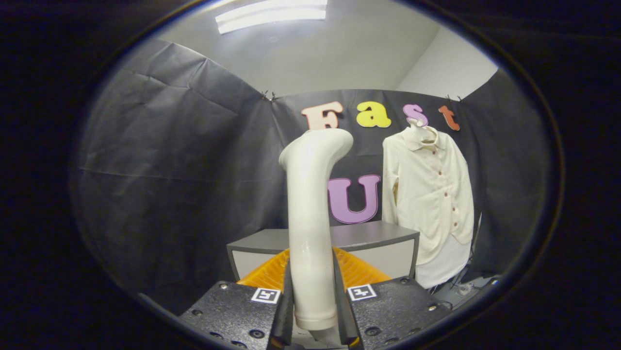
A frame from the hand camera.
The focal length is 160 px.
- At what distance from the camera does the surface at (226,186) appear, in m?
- ~0.566 metres
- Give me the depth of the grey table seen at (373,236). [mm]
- ~379 millimetres
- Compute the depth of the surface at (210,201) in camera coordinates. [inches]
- ~19.3 inches
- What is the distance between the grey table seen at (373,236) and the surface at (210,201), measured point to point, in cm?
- ~55.4 centimetres
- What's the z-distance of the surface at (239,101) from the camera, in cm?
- ~66.5 centimetres
